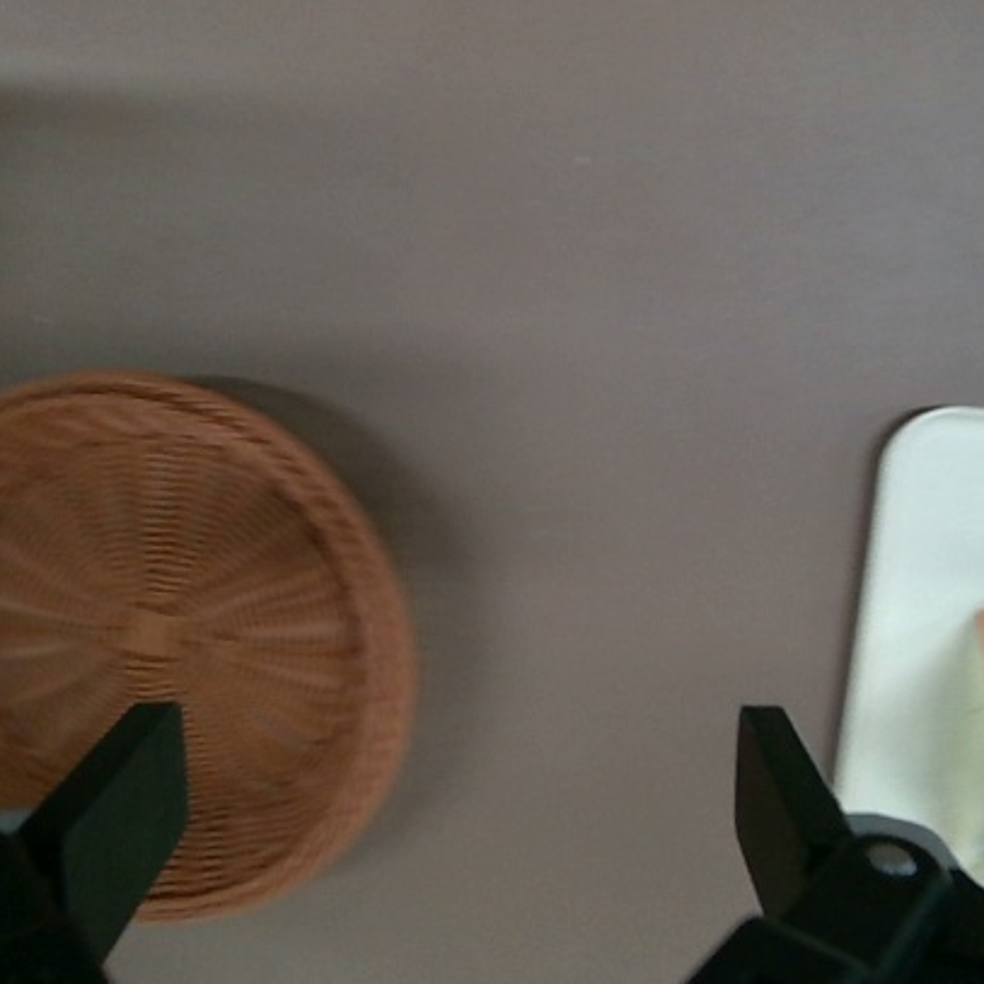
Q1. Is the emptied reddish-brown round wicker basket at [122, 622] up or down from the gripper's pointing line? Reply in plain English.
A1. In the gripper's frame, pointing straight at the emptied reddish-brown round wicker basket at [122, 622] requires the gripper to move down.

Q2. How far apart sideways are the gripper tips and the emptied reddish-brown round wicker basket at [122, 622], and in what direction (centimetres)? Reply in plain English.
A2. To be in line with the emptied reddish-brown round wicker basket at [122, 622], the fingertips should slide 21.3 centimetres left.

